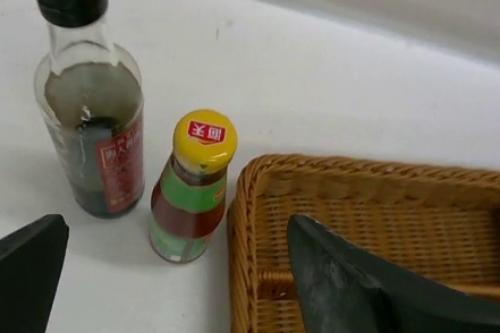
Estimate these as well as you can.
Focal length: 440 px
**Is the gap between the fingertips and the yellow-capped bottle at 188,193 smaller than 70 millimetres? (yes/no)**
No

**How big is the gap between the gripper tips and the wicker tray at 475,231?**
391 millimetres

